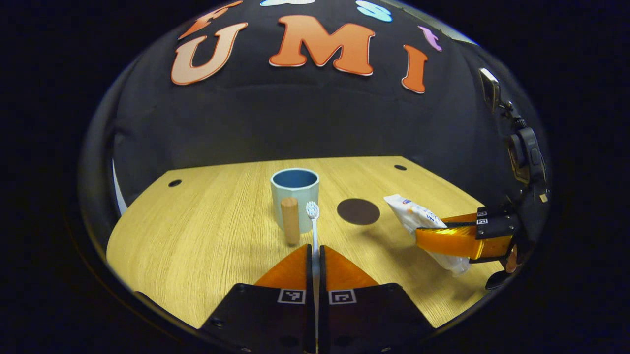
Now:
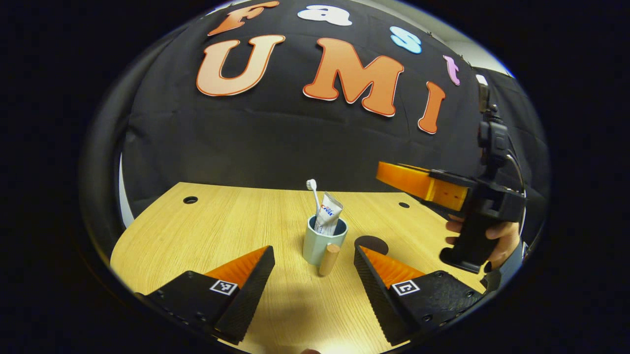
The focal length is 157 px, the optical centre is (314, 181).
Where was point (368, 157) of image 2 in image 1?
[352, 118]
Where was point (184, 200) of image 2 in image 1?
[169, 185]
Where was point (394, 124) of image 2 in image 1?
[375, 83]
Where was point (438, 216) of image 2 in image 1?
[441, 179]
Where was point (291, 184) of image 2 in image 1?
[273, 155]
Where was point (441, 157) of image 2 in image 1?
[436, 118]
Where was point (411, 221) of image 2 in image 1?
[409, 183]
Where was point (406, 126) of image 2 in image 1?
[388, 85]
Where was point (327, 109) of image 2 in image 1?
[297, 75]
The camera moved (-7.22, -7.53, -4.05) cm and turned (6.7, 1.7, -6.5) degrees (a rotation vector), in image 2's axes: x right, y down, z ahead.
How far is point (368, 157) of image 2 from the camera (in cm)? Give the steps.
Match in image 1: (352, 118)
Lens distortion: too large to triangulate
Depth by eye ≈ 61.9 cm
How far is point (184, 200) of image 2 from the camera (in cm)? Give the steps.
Match in image 1: (169, 185)
Lens distortion: too large to triangulate
Depth by eye ≈ 41.3 cm
